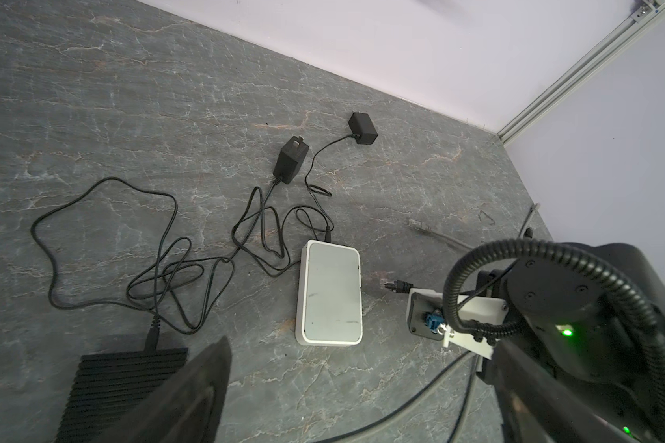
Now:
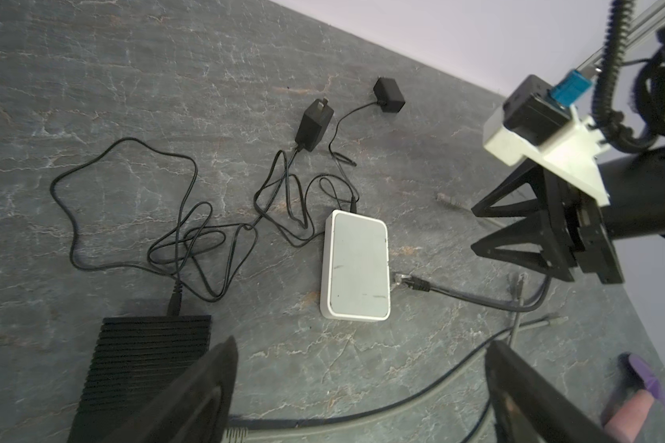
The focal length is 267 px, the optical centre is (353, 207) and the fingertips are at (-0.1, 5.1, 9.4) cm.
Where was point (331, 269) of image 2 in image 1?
[306, 297]
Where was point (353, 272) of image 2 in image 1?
[327, 299]
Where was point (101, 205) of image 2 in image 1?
[81, 244]
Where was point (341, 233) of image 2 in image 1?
[316, 262]
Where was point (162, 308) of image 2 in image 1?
[140, 343]
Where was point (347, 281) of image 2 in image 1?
[321, 308]
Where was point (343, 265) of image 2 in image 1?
[317, 292]
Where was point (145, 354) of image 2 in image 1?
[121, 390]
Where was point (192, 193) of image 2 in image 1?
[172, 229]
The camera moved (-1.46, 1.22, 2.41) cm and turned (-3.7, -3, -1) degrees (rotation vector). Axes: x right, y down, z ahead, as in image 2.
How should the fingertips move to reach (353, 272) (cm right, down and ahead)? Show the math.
In image 1: (327, 299)
Lens distortion: small
Corrected for the turn = (327, 299) rotated by (3.7, 3, 1) degrees = (340, 279)
Parallax in x = 340 − 353 = -13 px
Pixels from centre = 340 − 353 = -13 px
Depth = (focal length × move right − pixels from centre × move ahead) ÷ parallax = (267 × (-1.46) − (-13) × 2.41) ÷ (-13) = (-389.82 − (-31.33)) ÷ (-13) = -358.49 ÷ (-13) = 27.6 cm
Right of the camera ≈ 0.0 cm
Down from the camera ≈ 6.3 cm
From the fingertips = (right, down, depth) − fingertips = (0.0, 6.3, 27.6) − (-0.1, 5.1, 9.4) = (0.1, 1.2, 18.2) cm
Between the fingers? no
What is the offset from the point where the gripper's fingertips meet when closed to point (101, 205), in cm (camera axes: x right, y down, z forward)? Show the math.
In image 1: (81, 244)
Lens distortion: small, but non-square pixels can throw off triangulation
Estimated depth ≈ 22.8 cm
Right of the camera = (x − centre x) × depth ÷ focal length = (101 − 353) × 22.8 ÷ 267 = -21.5 cm
Down from the camera = (y − centre y) × depth ÷ focal length = (205 − 207) × 22.8 ÷ 267 = -0.2 cm
From the fingertips = (right, down, depth) − fingertips = (-21.5, -0.2, 22.8) − (-0.1, 5.1, 9.4) = (-21.4, -5.3, 13.4) cm
Between the fingers? no
